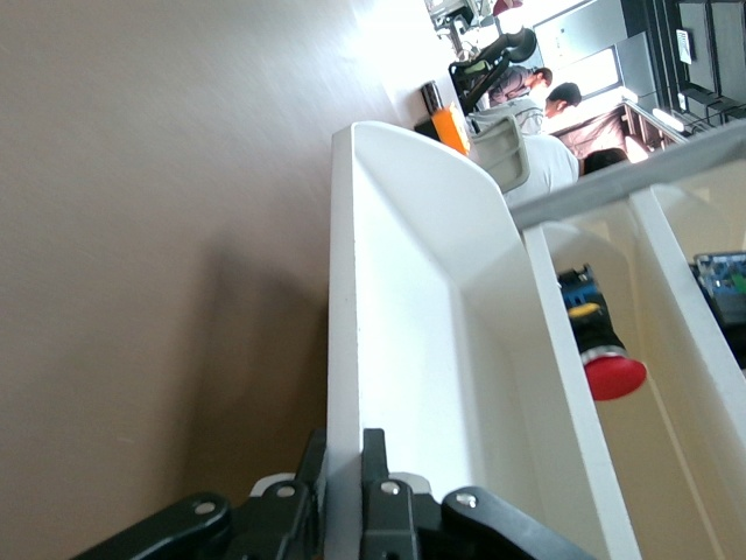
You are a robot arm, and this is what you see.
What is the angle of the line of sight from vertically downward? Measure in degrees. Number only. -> 67
